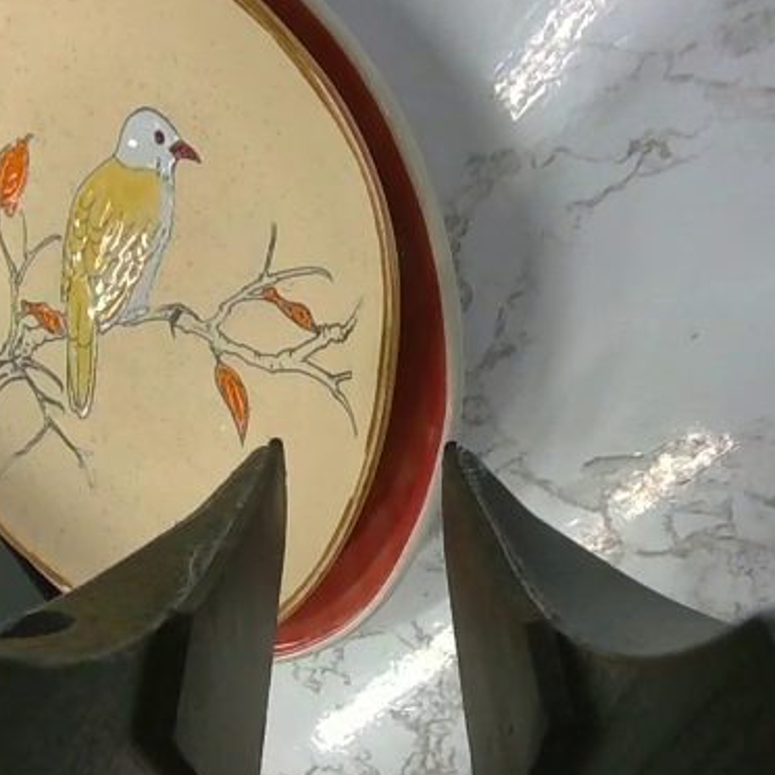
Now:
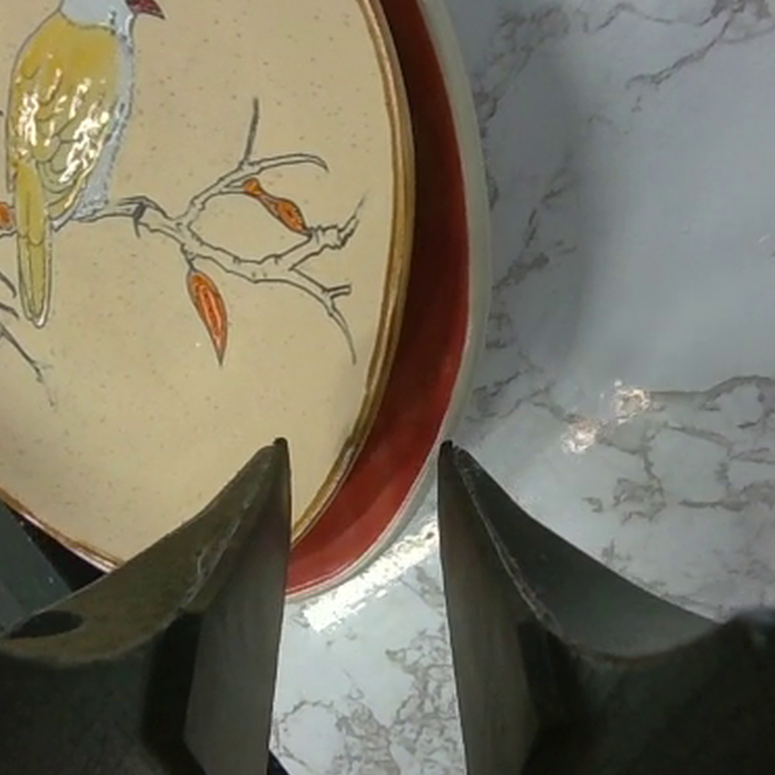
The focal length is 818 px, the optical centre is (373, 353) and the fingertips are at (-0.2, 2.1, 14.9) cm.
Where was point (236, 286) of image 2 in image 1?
[256, 376]
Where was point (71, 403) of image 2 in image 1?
[109, 484]
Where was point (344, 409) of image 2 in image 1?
[347, 474]
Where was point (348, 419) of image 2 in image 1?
[350, 482]
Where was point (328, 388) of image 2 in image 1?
[333, 458]
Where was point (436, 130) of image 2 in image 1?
[415, 247]
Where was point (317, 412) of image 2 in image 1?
[324, 479]
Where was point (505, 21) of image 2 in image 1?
[471, 161]
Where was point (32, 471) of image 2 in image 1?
[71, 548]
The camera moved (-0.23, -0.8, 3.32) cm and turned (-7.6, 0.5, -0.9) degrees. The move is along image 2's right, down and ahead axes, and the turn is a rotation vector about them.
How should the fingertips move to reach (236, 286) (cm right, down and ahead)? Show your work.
In image 1: (256, 376)
Lens distortion: small
Corrected for the turn = (256, 376) rotated by (7.6, -0.5, 0.9) degrees = (249, 265)
Shift in y = 265 − 286 = -21 px
Pixels from centre = 265 − 353 = -88 px
Depth = (focal length × move down − pixels from centre × move ahead) ÷ shift = (818 × (-0.8) − (-88) × 3.32) ÷ (-21) = (-654.4 − (-292.16)) ÷ (-21) = -362.24 ÷ (-21) = 17.2 cm
Right of the camera = (x − centre x) × depth ÷ focal length = (236 − 373) × 17.2 ÷ 818 = -2.9 cm
Down from the camera = (y − centre y) × depth ÷ focal length = (286 − 353) × 17.2 ÷ 818 = -1.4 cm
From the fingertips = (right, down, depth) − fingertips = (-2.9, -1.4, 17.2) − (-0.2, 2.1, 14.9) = (-2.7, -3.5, 2.3) cm
Between the fingers? no
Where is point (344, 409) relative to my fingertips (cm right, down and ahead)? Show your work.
In image 1: (347, 474)
Lens distortion: small
Corrected for the turn = (347, 474) rotated by (7.6, -0.5, 0.9) degrees = (339, 364)
Shift in y = 364 − 409 = -45 px
Pixels from centre = 364 − 353 = 11 px
Depth = (focal length × move down − pixels from centre × move ahead) ÷ shift = (818 × (-0.8) − 11 × 3.32) ÷ (-45) = (-654.4 − 36.52) ÷ (-45) = -690.92 ÷ (-45) = 15.4 cm
Right of the camera = (x − centre x) × depth ÷ focal length = (344 − 373) × 15.4 ÷ 818 = -0.5 cm
Down from the camera = (y − centre y) × depth ÷ focal length = (409 − 353) × 15.4 ÷ 818 = 1.1 cm
From the fingertips = (right, down, depth) − fingertips = (-0.5, 1.1, 15.4) − (-0.2, 2.1, 14.9) = (-0.3, -1.0, 0.5) cm
Between the fingers? maybe
